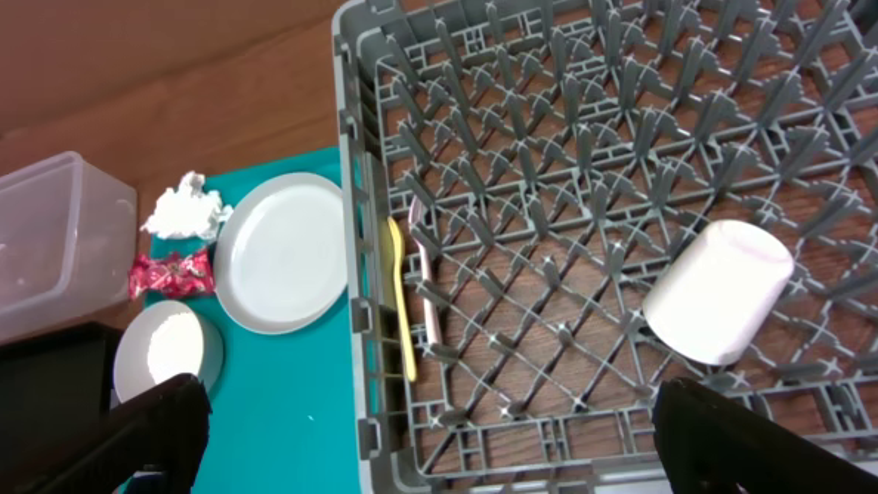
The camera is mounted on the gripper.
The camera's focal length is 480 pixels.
(1) What distance along the pointing axis separates the jaws from the yellow utensil in millimetres?
Solution: Around 362 millimeters forward.
(2) Would you say the white cup at (708, 302) is less than 200 millimeters from the gripper's fingertips? Yes or no?
Solution: No
(3) distance left right from fingers to the yellow utensil in millimetres?
Solution: Roughly 39 millimeters to the left for the yellow utensil.
